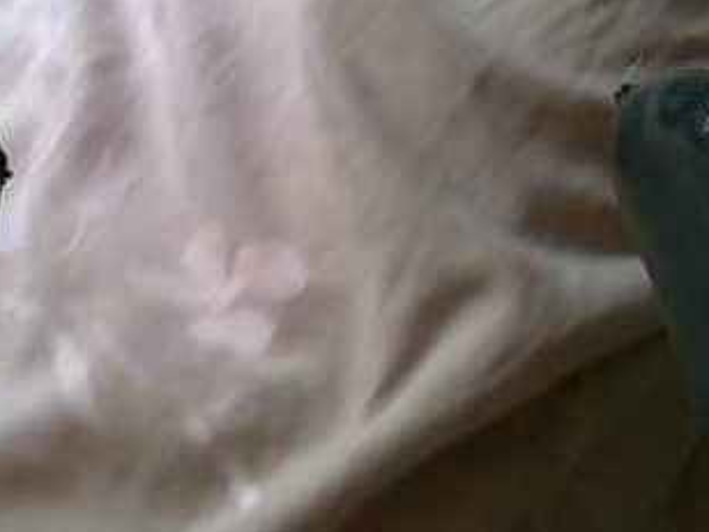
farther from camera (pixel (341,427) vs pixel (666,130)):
Pixel (341,427).
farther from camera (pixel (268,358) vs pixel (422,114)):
Pixel (422,114).
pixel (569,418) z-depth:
0.204 m.
